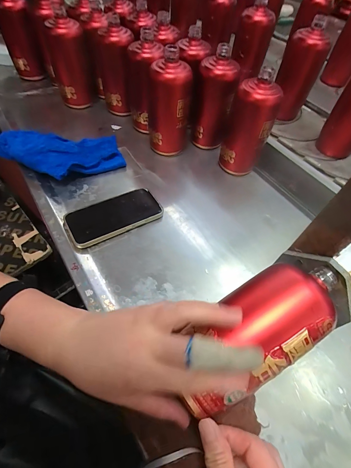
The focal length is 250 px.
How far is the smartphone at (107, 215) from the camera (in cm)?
42.7
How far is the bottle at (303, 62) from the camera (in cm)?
56.4
